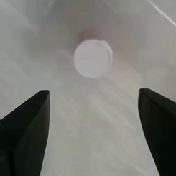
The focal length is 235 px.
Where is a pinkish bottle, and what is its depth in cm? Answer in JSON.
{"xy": [93, 57], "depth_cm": 15.6}
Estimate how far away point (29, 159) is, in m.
0.073
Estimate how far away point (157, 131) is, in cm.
8.8
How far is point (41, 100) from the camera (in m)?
0.092
